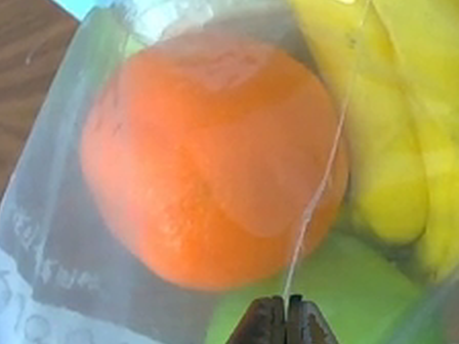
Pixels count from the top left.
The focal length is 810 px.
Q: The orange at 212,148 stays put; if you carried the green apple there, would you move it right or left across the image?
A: Left.
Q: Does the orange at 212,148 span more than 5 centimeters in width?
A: Yes.
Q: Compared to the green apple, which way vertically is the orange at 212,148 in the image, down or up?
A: Up.
